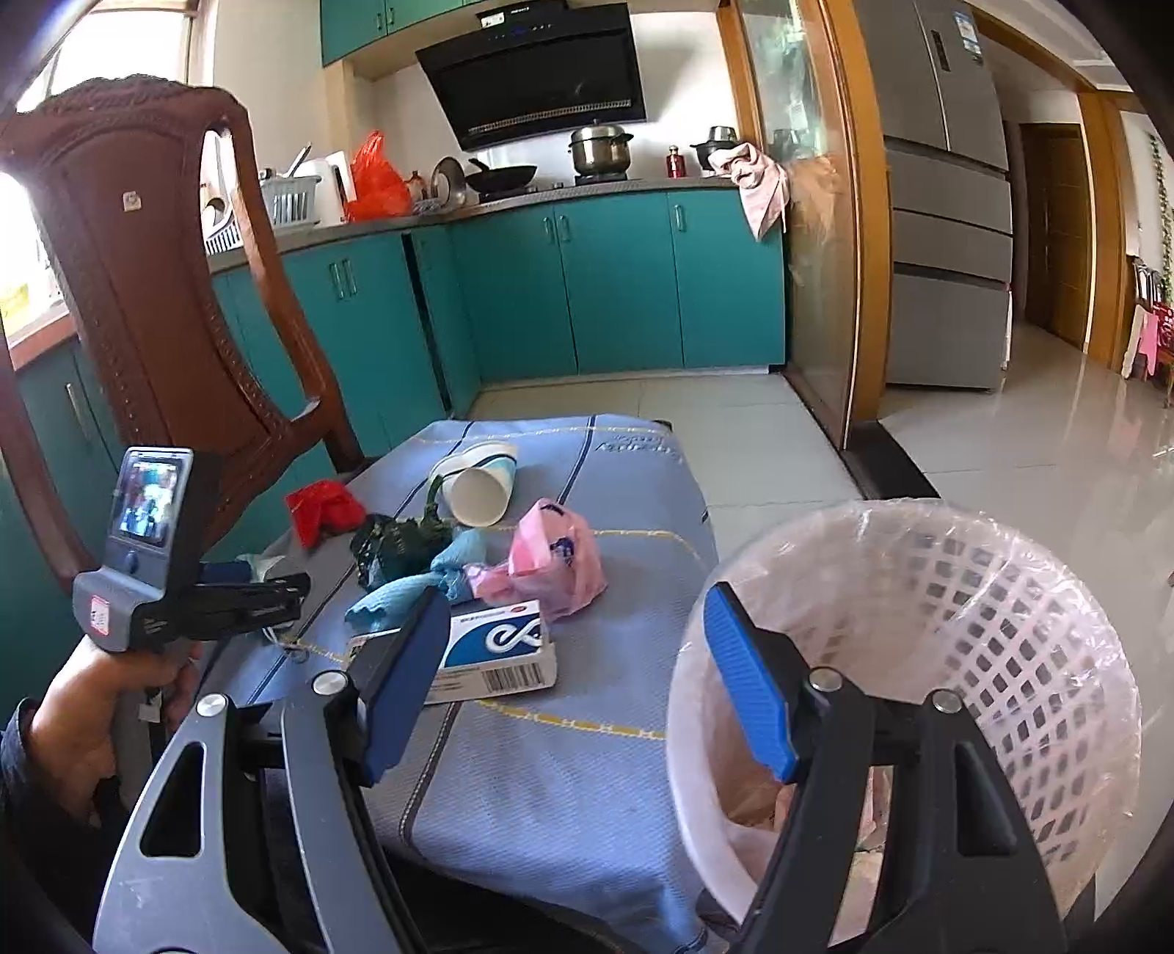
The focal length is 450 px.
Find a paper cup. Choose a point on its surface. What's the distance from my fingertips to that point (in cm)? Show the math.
Where the fingertips would meet: at (584, 600), depth: about 12.9 cm
Paper cup: at (478, 475), depth: about 35.7 cm
Ahead = object depth - fingertip depth = 35.7 - 12.9 = 22.8 cm
Right of the fingertips: about -8.3 cm
Down from the fingertips: about -3.7 cm
Distance = sqrt(ahead^2 + right^2 + down^2) = sqrt(22.8^2 + (-8.3)^2 + (-3.7)^2) = 24.5 cm
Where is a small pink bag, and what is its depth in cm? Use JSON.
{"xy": [552, 564], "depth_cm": 24.8}
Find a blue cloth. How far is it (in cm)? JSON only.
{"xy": [385, 607], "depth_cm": 26.2}
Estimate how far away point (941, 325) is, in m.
1.249
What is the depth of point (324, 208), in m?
0.932
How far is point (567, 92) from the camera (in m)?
1.437
